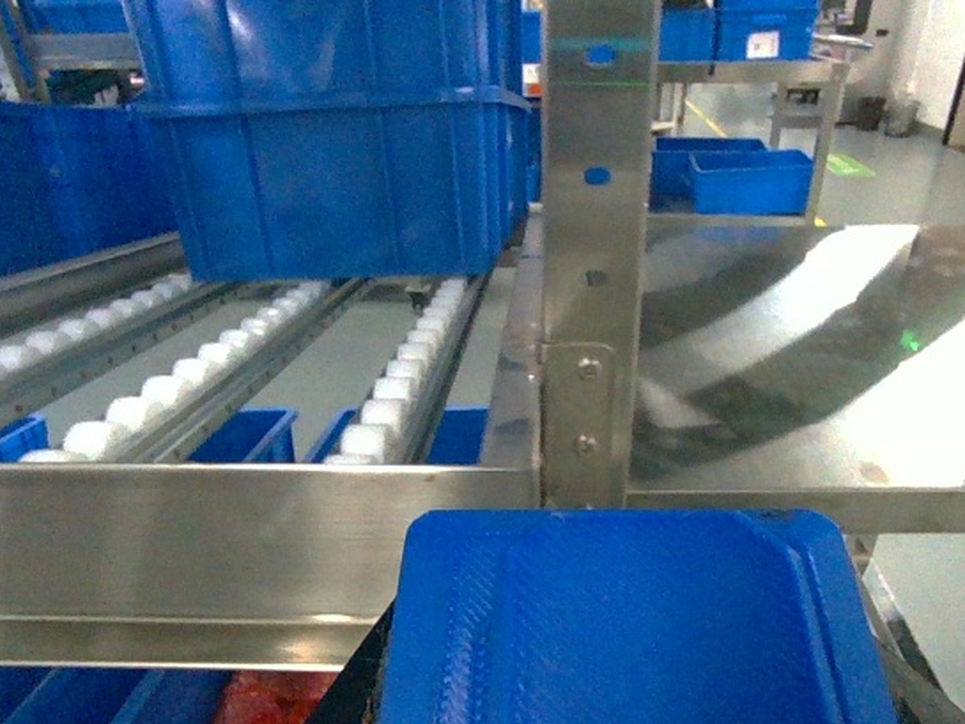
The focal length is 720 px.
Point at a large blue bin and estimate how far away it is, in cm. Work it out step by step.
Position in the image: (613, 680)
Edge pixels: (385, 680), (884, 680)
Span in pixels = 884 - 385 = 499 px
Actual span ≈ 4.5 cm
Distance = focal length · actual span / span in pixels = 720 · 4.5 / 499 = 6.5 cm
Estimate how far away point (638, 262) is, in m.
0.35
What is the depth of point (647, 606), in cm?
6.8
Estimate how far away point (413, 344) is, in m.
0.50
